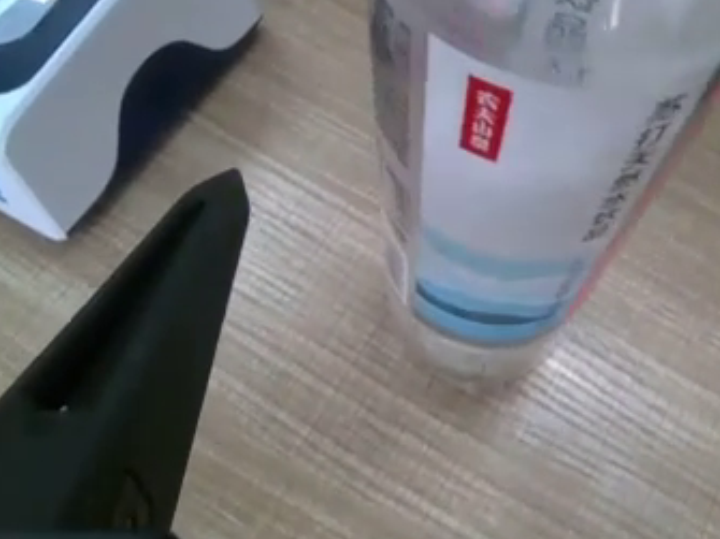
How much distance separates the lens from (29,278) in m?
0.24

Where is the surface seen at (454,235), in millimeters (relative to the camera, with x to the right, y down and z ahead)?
(17, -6, 119)

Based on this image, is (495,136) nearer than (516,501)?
Yes

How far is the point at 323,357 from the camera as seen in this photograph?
0.22 meters

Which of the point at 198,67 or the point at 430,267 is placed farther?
the point at 198,67

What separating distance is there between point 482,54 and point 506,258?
0.166 ft

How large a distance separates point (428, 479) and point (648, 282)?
96 mm

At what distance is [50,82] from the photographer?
19.3cm

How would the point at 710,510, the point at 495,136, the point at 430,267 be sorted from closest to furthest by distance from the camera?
the point at 495,136
the point at 430,267
the point at 710,510

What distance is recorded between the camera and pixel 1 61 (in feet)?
0.64

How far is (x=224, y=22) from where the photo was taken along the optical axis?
0.796 feet

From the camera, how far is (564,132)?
0.08 metres

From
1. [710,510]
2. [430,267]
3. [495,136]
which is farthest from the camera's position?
[710,510]

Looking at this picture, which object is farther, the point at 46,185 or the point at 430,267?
the point at 46,185

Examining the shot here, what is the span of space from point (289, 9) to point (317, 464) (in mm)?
166

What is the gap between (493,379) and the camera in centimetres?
20.7

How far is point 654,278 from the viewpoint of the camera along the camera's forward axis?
0.734ft

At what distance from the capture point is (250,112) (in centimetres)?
25.3

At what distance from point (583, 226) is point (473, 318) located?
0.05m

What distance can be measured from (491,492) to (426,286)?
3.41 inches

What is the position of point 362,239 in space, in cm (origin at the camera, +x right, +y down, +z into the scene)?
(0.2, -1.0, 23.5)

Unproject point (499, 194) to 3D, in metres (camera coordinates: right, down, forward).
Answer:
(0.021, -0.011, 0.101)

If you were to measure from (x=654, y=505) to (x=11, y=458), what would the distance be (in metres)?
0.18
